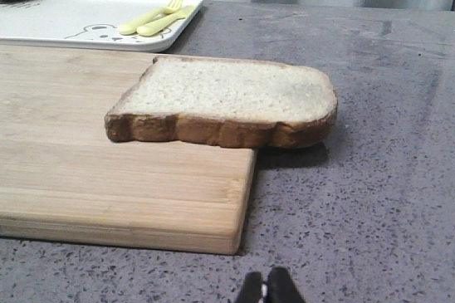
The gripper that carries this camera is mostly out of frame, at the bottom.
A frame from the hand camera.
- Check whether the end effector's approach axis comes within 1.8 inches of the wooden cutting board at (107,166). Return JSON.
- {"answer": false}
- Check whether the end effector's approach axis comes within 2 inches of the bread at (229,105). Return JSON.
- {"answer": true}
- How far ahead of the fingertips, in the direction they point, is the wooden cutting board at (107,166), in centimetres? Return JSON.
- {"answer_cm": 11.7}
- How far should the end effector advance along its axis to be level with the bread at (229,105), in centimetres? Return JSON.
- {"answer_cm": 16.2}
